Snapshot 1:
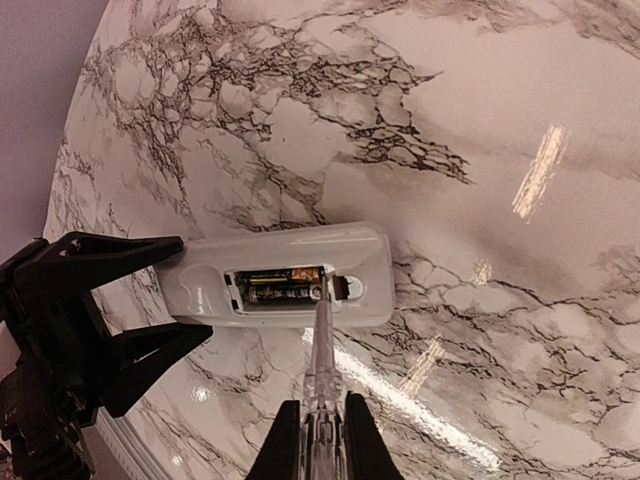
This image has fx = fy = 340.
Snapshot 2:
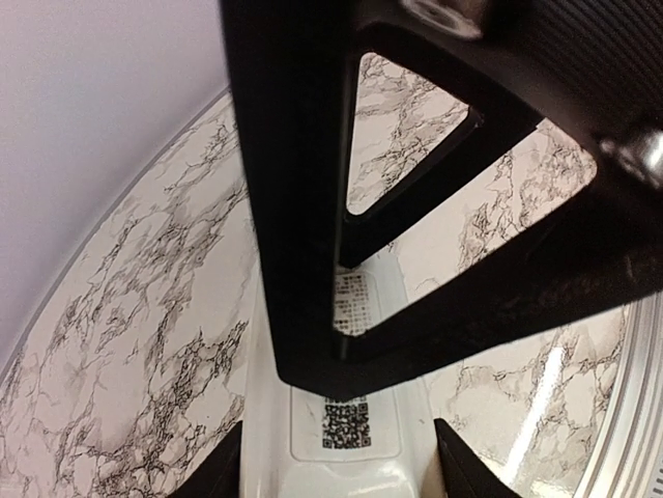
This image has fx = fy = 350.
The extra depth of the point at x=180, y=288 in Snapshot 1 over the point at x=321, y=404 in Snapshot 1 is 9 cm.
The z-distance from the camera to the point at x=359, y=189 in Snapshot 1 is 18 cm.
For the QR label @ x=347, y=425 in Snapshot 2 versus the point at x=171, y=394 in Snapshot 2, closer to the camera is the QR label @ x=347, y=425 in Snapshot 2.
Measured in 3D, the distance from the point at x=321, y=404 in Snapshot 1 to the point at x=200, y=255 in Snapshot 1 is 11 cm.
